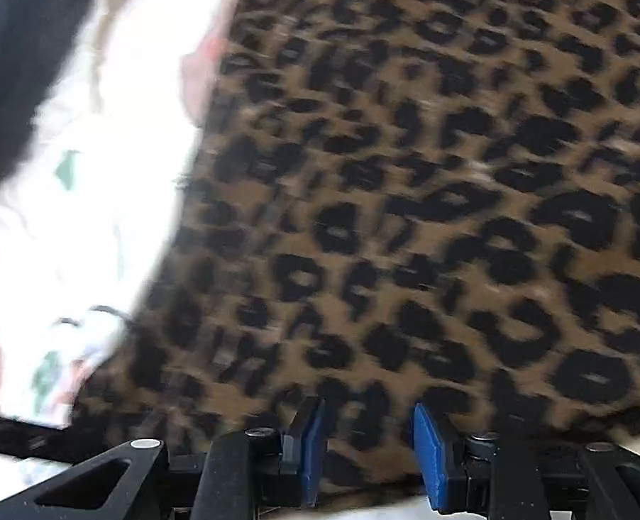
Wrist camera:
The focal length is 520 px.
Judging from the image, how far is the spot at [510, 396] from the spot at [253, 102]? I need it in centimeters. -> 19.0 centimetres
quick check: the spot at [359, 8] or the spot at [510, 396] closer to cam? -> the spot at [510, 396]
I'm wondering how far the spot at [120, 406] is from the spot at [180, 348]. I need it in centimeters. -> 4.3 centimetres
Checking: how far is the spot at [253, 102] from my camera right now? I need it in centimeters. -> 26.4 centimetres
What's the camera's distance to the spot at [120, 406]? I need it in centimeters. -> 23.6 centimetres
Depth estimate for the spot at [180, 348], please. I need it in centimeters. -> 23.8 centimetres
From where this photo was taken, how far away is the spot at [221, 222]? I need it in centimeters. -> 25.6 centimetres
